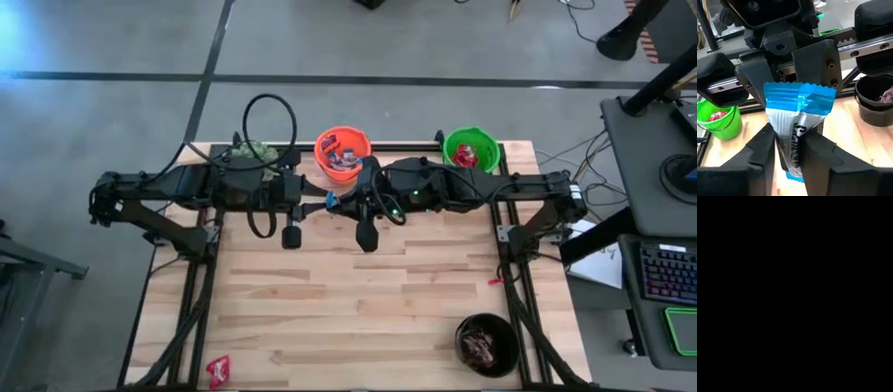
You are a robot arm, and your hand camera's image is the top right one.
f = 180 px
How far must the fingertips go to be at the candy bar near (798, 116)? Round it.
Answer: 0.03 m.
